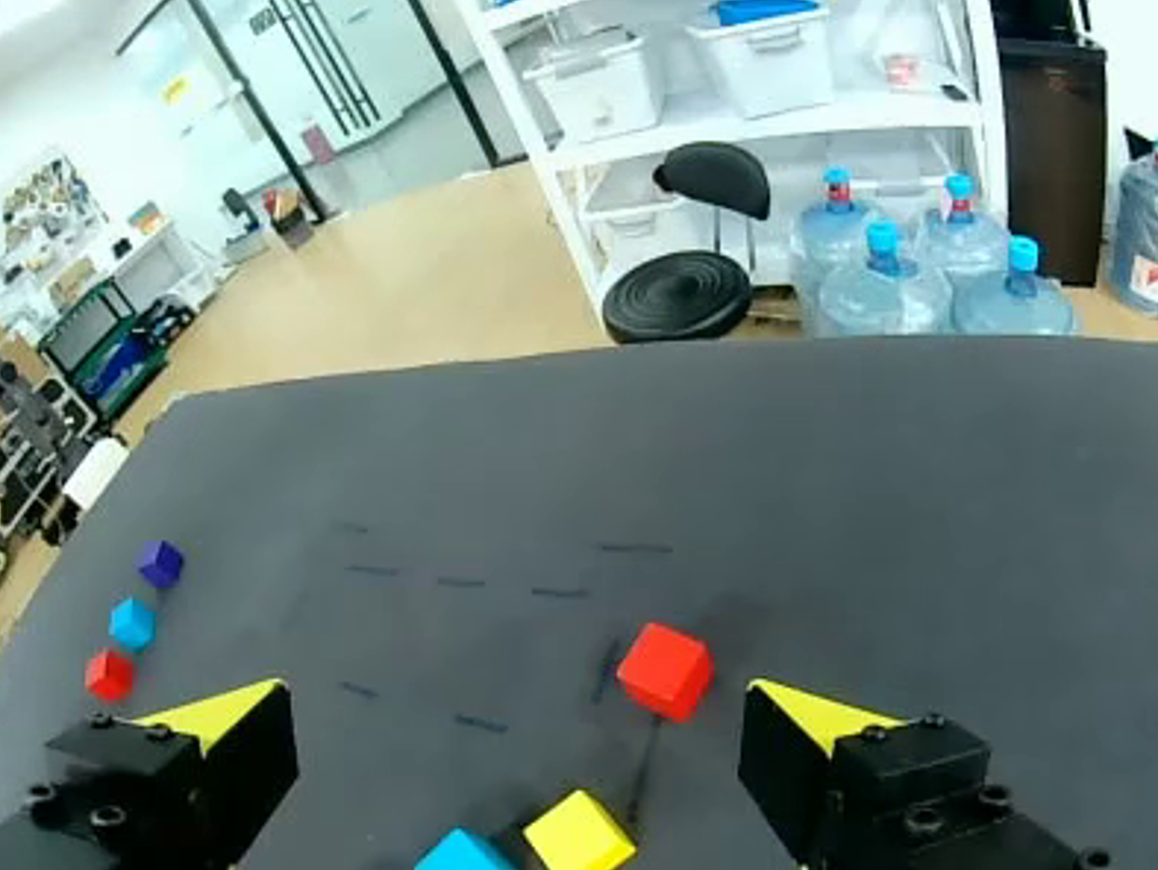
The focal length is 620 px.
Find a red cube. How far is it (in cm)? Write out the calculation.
Pixel: (668, 668)
Endpoints: (647, 708), (684, 634)
Span in pixels = sqrt((684 - 647)**2 + (708 - 634)**2) = 83 px
True span ~ 3.6 cm
Distance = focal length * true span / span in pixels = 620 * 3.6 / 83 = 26.9 cm
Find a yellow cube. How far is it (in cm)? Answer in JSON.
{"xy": [574, 839], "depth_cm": 21.6}
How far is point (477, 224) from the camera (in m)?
2.730
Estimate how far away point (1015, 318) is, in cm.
79.0
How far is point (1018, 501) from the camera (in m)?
0.258
